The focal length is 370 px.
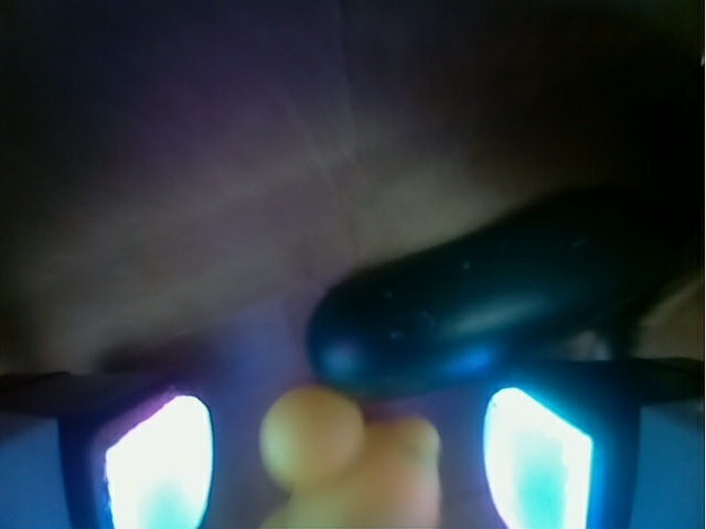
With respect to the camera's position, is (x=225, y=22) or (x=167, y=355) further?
(x=167, y=355)

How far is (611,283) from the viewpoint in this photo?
7.0cm

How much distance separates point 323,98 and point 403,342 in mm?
50

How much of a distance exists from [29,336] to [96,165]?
4.7 cm

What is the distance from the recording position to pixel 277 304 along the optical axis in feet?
0.29

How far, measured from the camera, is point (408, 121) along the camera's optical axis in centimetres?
7.4

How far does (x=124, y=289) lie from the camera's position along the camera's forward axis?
0.08 metres

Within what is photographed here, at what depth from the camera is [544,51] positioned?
0.223 ft

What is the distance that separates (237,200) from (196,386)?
0.05m

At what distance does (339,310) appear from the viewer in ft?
0.27

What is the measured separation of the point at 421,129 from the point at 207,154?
4.4cm

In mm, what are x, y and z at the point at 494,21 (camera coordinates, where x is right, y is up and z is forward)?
(30, 47, 65)

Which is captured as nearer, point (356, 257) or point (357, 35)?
point (357, 35)

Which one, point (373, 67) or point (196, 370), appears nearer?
point (373, 67)

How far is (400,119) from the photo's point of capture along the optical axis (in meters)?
0.07

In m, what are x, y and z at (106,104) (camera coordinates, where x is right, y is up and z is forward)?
(-0.043, 0.031, 0.065)

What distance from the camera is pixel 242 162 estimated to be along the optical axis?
0.07 metres

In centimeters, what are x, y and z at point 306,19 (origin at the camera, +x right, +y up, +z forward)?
(-0.5, 4.4, 6.2)

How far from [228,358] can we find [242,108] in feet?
0.19

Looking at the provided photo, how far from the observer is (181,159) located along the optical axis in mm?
72

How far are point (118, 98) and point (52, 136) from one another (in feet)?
0.05
